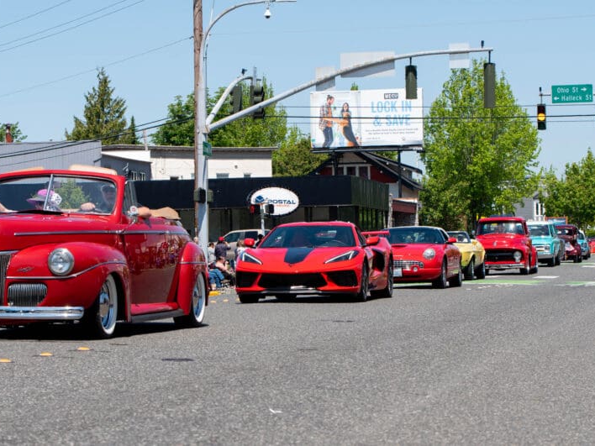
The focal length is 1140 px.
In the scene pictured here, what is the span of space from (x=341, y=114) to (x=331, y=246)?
5706 cm

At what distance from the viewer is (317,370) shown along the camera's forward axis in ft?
30.2

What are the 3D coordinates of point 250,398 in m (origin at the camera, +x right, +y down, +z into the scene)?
(-0.31, 1.16, 7.56)

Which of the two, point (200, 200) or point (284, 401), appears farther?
point (200, 200)

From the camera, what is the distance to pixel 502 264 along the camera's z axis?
3679cm

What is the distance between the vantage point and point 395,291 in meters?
24.2

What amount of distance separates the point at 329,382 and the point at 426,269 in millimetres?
16503

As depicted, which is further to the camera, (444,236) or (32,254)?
(444,236)

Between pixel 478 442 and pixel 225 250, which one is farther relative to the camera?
pixel 225 250

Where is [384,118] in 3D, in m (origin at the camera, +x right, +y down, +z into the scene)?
(5.76, -6.96, 76.01)

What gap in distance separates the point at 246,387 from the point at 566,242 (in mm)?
49644

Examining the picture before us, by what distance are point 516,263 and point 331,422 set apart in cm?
3042

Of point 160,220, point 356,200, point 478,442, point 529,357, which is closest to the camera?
point 478,442

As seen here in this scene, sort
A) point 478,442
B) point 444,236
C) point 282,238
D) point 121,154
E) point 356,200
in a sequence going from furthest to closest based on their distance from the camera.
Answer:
point 121,154 → point 356,200 → point 444,236 → point 282,238 → point 478,442

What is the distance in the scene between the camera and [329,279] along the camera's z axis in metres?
19.2

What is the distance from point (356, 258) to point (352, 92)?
190 ft

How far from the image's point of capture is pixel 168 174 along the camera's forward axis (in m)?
72.6

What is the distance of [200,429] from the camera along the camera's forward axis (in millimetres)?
6321

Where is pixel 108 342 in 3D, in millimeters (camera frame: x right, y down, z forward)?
(-1888, 1195, 11385)

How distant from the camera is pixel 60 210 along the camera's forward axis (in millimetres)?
12042

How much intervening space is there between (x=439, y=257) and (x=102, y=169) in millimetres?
13131

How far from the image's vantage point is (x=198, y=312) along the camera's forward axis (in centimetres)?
1407

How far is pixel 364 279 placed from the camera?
64.7 feet
